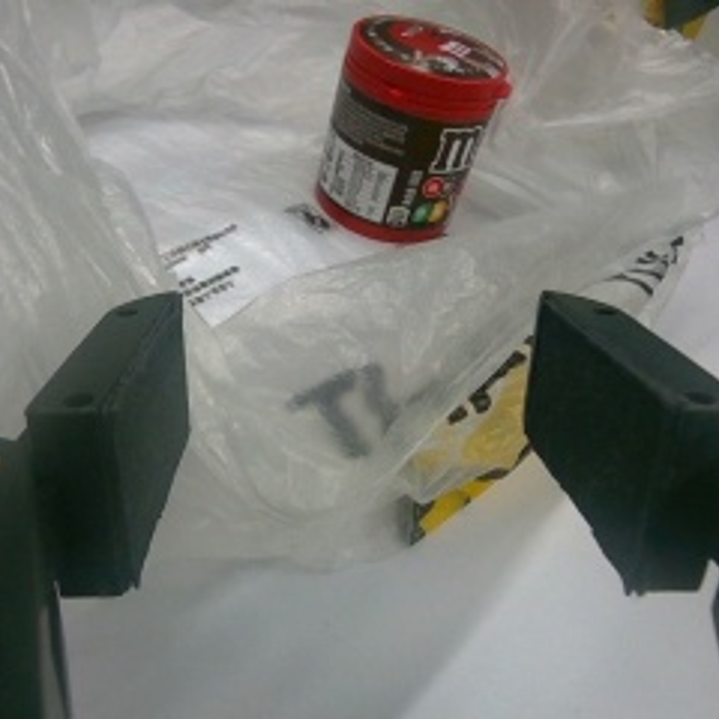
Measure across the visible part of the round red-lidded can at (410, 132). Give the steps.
True size: about 6.1 cm
Edge pixels: (332, 107), (475, 154)
Apparent size = sqrt((475 - 332)^2 + (154 - 107)^2) = 151 px
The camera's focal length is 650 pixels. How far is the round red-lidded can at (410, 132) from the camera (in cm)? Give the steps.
Distance = focal length * true size / apparent size = 650 * 6.1 / 151 = 26.3 cm
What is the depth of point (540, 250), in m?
0.19
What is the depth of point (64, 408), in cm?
7.0
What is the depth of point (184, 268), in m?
0.25
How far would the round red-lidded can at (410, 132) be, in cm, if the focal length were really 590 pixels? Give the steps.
Distance = focal length * true size / apparent size = 590 * 6.1 / 151 = 23.8 cm
